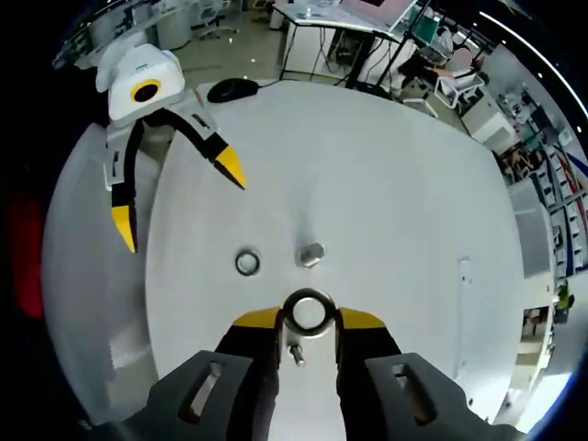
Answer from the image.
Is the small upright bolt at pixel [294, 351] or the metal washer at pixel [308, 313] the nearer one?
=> I'd say the small upright bolt.
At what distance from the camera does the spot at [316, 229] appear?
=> The camera is 28.0 centimeters from the spot at [316, 229].
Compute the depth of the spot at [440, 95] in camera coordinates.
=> Depth: 125.2 centimeters.
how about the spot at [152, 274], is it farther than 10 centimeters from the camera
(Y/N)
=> Y
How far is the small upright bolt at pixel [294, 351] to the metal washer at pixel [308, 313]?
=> ~5.6 centimeters
